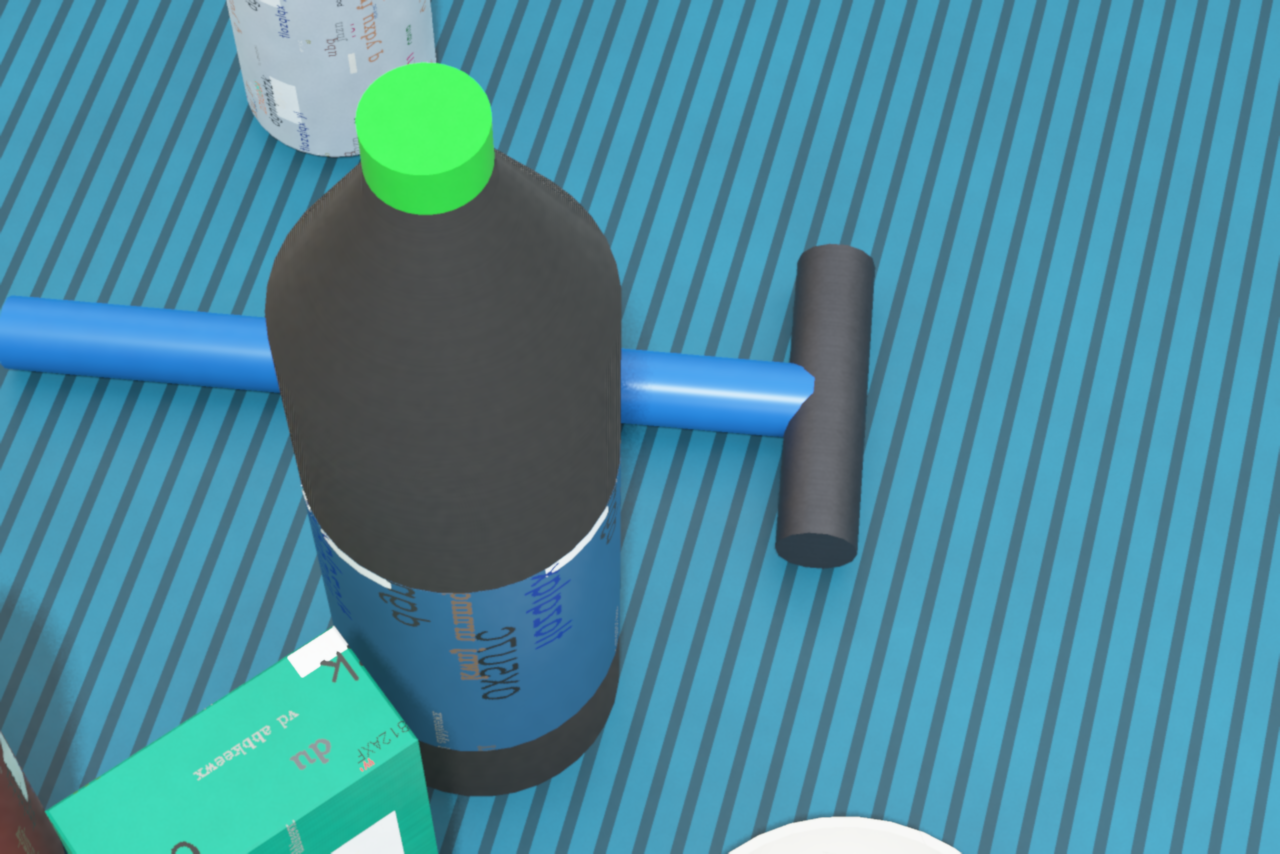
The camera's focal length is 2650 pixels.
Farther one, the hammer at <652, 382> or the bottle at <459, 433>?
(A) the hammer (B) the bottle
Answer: (A) the hammer
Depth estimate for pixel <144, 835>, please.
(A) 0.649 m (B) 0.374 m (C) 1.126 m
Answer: (A) 0.649 m
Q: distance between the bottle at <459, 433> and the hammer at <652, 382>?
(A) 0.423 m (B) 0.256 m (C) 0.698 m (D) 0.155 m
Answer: (B) 0.256 m
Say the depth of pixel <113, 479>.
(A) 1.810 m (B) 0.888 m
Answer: (B) 0.888 m
